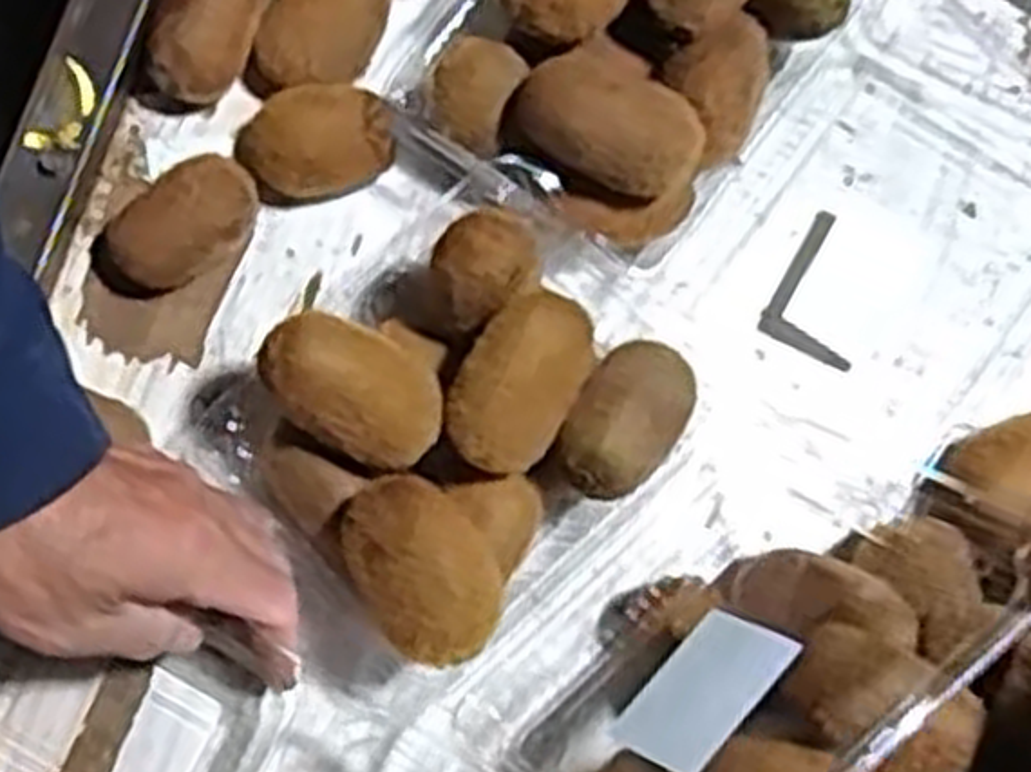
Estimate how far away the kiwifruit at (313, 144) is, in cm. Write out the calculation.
Edges: (234, 144), (395, 144)
True size: about 6.3 cm
Apparent size = 395 - 234 = 161 px
Focal length: about 1400 px
Depth = focal length * true size / apparent size = 1400 * 6.3 / 161 = 54.8 cm
